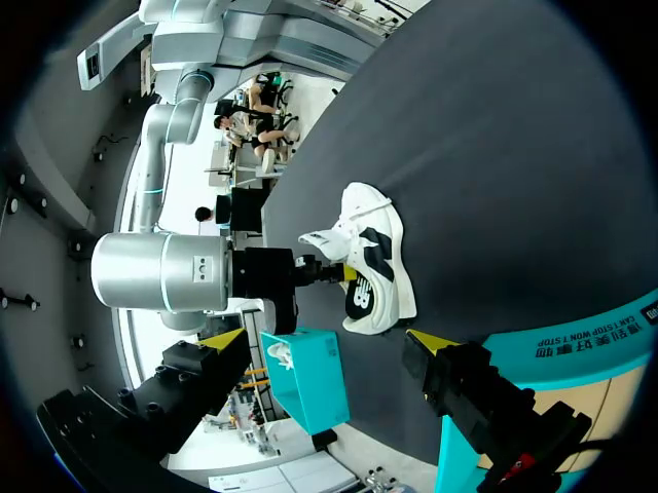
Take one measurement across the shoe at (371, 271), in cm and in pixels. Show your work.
True size ~ 21.2 cm
Opposite edges: (341, 213), (397, 320)
Size in pixels = sqrt((397 - 341)**2 + (320 - 213)**2) = 121 px
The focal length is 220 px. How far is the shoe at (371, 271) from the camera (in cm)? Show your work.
Depth = focal length * true size / size in pixels = 220 * 21.2 / 121 = 38.5 cm
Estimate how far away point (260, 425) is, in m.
2.261
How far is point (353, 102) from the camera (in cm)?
46.4
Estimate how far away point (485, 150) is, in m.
0.220
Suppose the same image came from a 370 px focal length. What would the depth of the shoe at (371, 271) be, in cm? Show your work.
Depth = focal length * true size / size in pixels = 370 * 21.2 / 121 = 64.8 cm
